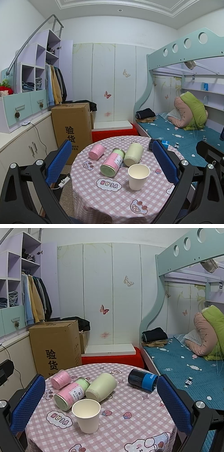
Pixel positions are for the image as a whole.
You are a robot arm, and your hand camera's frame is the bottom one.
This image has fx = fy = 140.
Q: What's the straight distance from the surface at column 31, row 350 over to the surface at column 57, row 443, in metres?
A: Approximately 1.222 m.
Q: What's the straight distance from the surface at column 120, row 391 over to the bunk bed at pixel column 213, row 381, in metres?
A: Approximately 0.928 m.
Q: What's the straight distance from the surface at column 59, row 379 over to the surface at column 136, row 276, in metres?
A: Approximately 1.718 m.
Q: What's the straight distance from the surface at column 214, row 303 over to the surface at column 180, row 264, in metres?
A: Approximately 1.037 m.
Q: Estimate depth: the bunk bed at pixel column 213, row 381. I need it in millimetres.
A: Close to 912 mm.
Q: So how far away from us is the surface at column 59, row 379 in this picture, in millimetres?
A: Maybe 526 mm.
